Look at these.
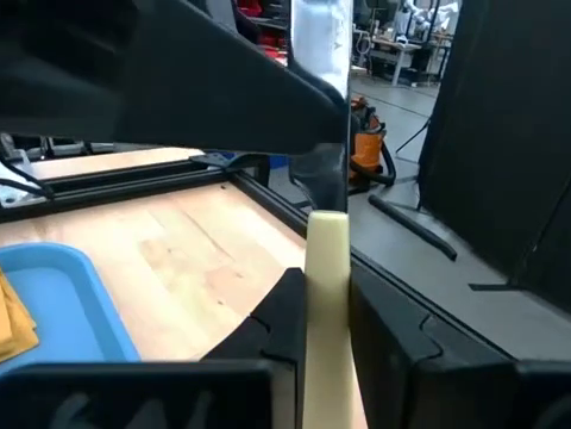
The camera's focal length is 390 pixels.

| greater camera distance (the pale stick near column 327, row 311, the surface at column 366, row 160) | the surface at column 366, row 160 |
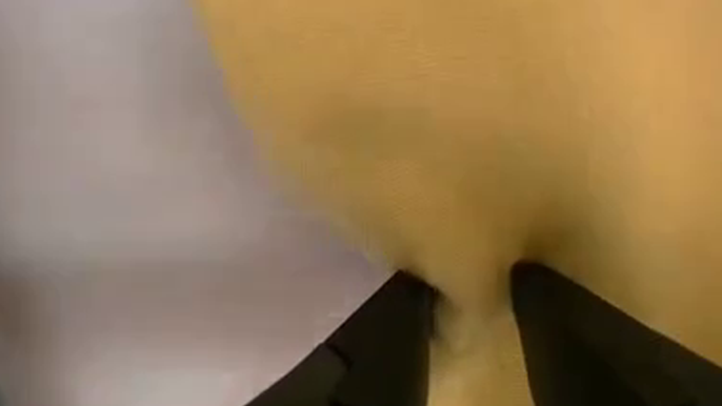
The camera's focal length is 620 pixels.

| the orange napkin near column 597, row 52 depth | 0.1 meters |
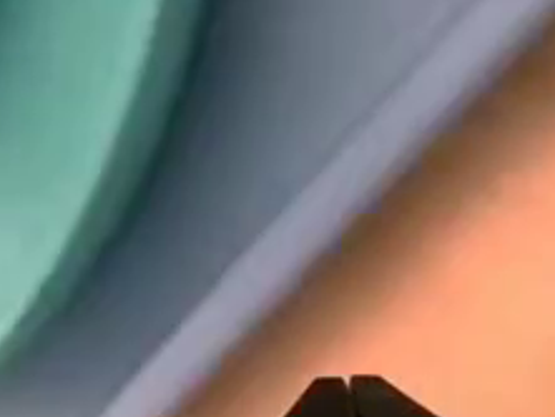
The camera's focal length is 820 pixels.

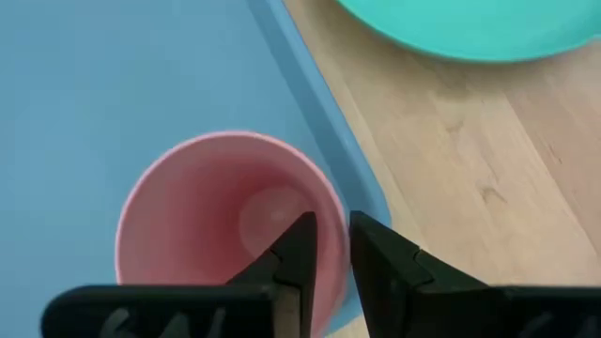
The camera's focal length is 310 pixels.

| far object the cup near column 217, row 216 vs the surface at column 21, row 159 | the surface at column 21, row 159 |
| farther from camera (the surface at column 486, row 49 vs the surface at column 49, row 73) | the surface at column 49, row 73 |
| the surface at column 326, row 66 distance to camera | 0.2 meters |
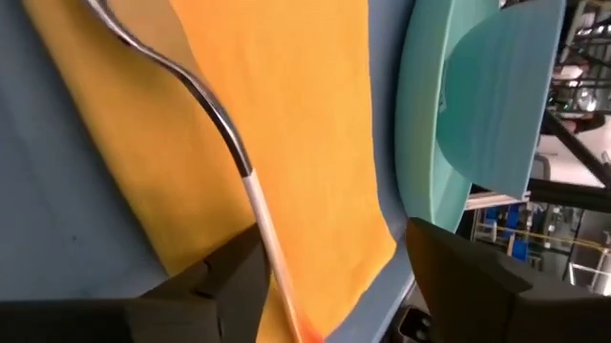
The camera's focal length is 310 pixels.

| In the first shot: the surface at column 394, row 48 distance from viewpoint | 6.2 meters |
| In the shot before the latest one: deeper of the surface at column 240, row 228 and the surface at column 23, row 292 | the surface at column 23, row 292 |
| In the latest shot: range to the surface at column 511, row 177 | 0.2 meters |
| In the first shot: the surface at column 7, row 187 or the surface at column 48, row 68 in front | the surface at column 48, row 68 |
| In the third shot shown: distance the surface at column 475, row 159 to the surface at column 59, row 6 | 0.1 meters |
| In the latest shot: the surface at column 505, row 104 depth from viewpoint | 0.2 meters |
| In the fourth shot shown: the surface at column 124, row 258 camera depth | 0.1 meters |
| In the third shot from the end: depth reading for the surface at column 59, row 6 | 0.2 meters |
